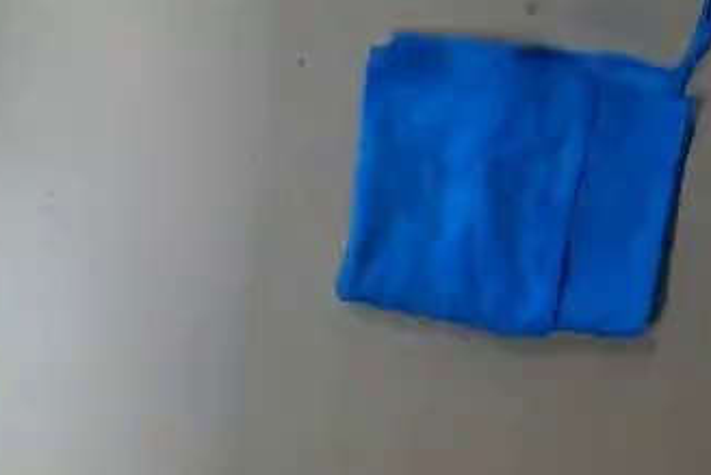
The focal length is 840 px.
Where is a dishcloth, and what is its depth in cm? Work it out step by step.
Pixel: (521, 187)
Endpoints: (360, 128), (683, 168)
Span in the image = √((683 - 360)² + (168 - 128)²) = 325 px
Actual span ≈ 17.4 cm
Distance = focal length · actual span / span in the image = 840 · 17.4 / 325 = 45.0 cm
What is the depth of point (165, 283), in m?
0.475
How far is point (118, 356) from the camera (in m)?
0.487
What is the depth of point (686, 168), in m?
0.453
